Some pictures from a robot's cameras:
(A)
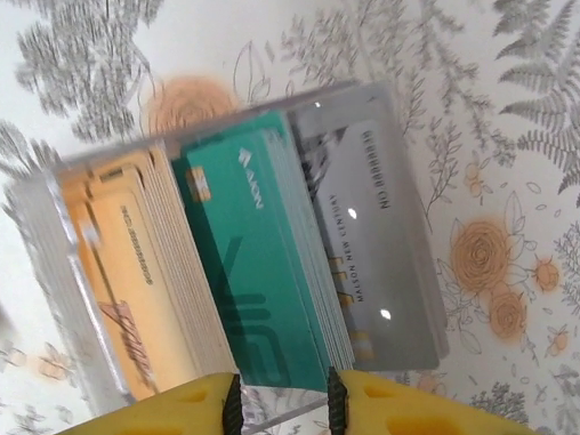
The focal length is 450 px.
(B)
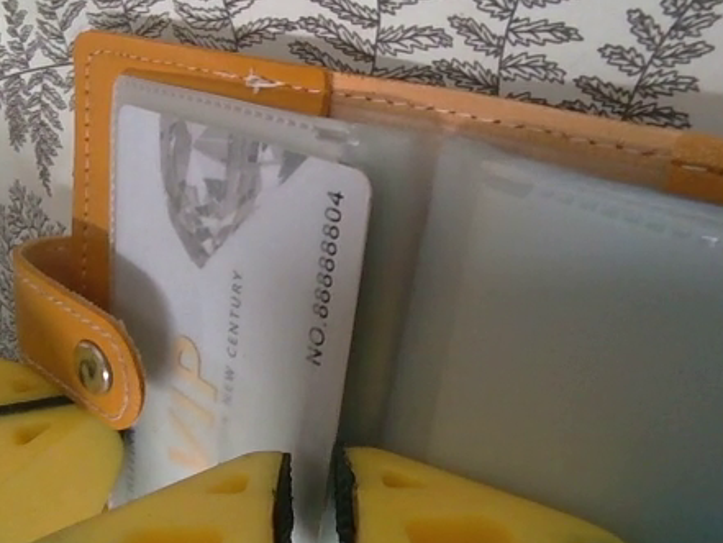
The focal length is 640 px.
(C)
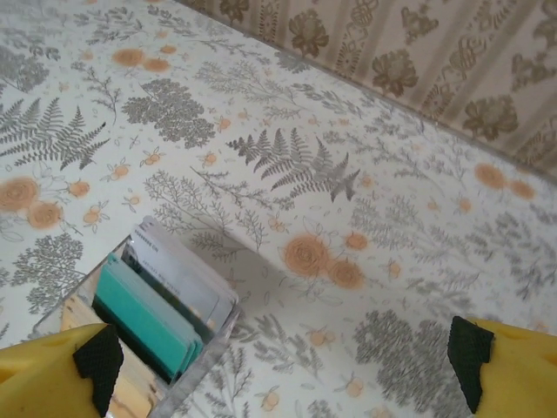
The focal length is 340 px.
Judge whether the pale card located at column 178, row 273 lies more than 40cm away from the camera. No.
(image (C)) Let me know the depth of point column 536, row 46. 36.4cm.
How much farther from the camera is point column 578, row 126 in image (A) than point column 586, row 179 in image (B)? 21.6cm.
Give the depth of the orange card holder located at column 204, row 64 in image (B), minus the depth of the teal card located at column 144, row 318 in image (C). -13.4cm.
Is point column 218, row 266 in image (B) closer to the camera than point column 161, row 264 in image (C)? Yes.
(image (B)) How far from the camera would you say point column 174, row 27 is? 10.6cm.
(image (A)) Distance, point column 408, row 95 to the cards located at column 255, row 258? 13.6cm.
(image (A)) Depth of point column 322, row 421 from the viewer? 21.5cm.
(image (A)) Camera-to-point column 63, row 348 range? 17.0cm.
